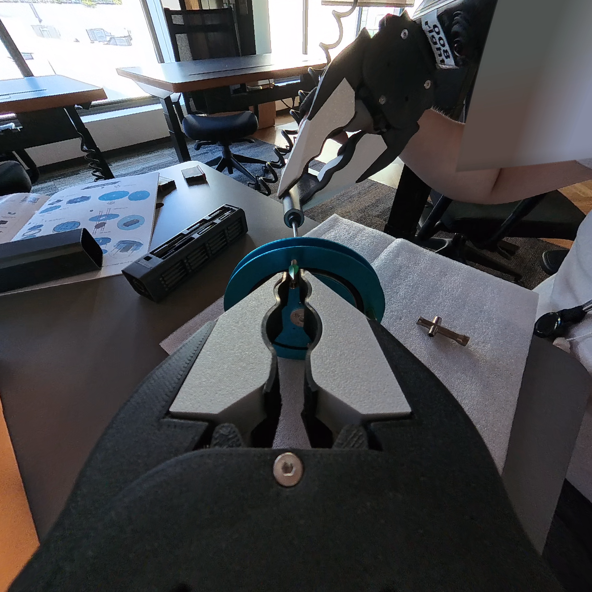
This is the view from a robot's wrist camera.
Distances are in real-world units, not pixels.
Measured point to point, the spot at pixel [370, 201] and the spot at pixel [361, 139] are 181.5 cm apart.
Measured in 3D, the distance from the spot at pixel [520, 269] to the spot at pixel [426, 279] is 148.4 cm.
By my estimate, the spot at pixel [520, 269] is 133.7 cm from the camera.
In the depth comparison of the spot at pixel [361, 139] and the spot at pixel [141, 64], the closer one is the spot at pixel [361, 139].
Seen from the camera, the spot at pixel [370, 201] lies further off than the spot at pixel [426, 279] by about 156.9 cm.
Checking the spot at pixel [94, 191] against the spot at pixel [220, 269], the farther from the camera turns out to be the spot at pixel [94, 191].
As the crow flies, the spot at pixel [141, 64] to the spot at pixel [94, 191] is 329.9 cm.
